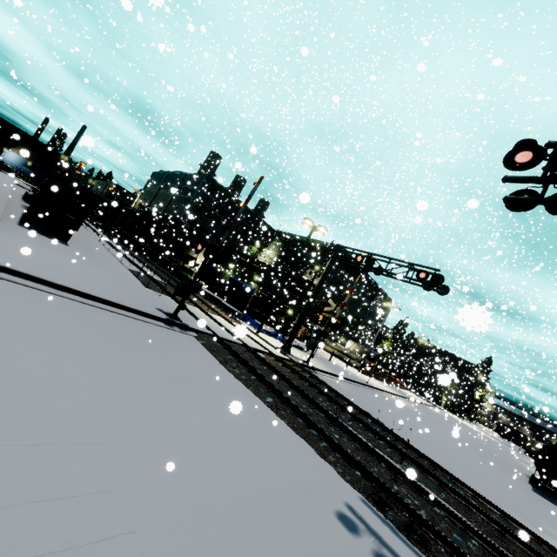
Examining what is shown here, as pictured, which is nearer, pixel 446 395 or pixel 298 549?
pixel 298 549

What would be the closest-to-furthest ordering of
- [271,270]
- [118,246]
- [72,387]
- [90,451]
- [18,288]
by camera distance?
[90,451] < [72,387] < [18,288] < [118,246] < [271,270]

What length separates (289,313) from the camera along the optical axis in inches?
1496

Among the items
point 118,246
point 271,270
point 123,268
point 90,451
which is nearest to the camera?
point 90,451

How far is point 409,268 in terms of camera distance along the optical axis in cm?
1661

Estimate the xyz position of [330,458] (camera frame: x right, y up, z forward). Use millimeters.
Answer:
(1397, -4847, 7512)

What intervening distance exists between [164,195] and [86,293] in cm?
4492

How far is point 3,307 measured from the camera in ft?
20.7

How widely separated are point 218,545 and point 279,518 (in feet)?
4.42

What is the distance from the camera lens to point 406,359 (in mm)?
70875

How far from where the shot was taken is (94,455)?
3.80 metres

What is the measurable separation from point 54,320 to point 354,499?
8.31 meters

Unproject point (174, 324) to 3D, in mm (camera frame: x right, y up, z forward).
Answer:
(-4484, -1970, 12008)

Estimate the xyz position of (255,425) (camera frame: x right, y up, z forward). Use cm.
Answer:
(-59, -378, 718)

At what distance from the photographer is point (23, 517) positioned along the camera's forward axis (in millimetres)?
2709

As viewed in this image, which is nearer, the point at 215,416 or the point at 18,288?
the point at 215,416

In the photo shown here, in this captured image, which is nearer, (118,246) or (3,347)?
(3,347)

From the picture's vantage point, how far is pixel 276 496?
4938mm

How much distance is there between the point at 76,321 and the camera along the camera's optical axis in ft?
24.9

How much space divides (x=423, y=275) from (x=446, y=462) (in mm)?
9776

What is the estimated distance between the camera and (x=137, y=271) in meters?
20.4

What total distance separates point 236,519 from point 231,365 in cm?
700

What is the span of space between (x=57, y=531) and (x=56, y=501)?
34 centimetres
